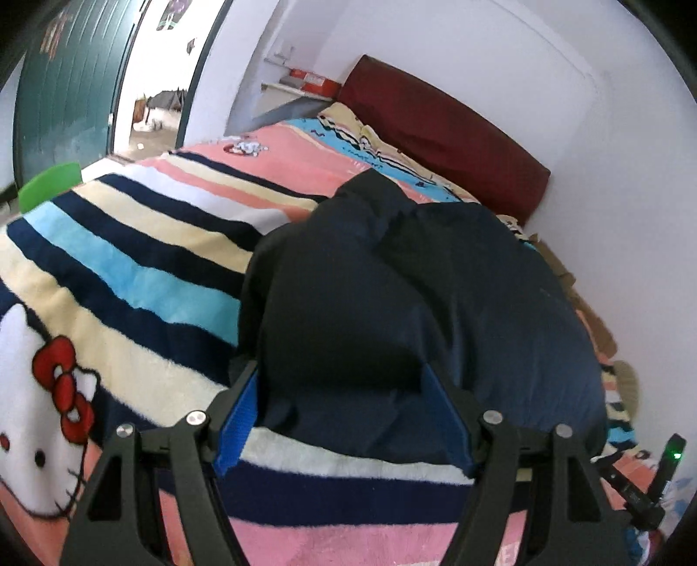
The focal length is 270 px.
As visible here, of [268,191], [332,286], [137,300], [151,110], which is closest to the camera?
[332,286]

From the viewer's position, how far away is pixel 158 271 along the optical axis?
8.25 inches

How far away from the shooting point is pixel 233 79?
0.809 meters

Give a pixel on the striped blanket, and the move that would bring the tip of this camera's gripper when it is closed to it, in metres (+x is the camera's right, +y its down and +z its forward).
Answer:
(131, 270), offset (-0.204, -0.057, 0.066)

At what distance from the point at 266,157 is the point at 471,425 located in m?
0.615

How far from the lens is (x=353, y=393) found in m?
0.115

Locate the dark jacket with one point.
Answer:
[414,296]

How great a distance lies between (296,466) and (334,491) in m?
0.030

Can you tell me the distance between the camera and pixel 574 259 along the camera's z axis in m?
1.004

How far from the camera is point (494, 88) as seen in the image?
1.119 meters

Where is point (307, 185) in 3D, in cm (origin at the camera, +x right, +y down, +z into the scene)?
(-7.3, -21.0, 48.8)

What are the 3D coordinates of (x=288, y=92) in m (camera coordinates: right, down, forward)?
(-0.276, -0.976, 1.012)

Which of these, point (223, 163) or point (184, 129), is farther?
point (184, 129)

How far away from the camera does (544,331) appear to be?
0.488 feet

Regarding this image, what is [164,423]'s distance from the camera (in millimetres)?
117

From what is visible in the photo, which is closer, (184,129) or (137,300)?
(137,300)

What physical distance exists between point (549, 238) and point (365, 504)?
5.609 ft

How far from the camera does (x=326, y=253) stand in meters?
0.134

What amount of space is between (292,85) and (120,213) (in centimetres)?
130.6
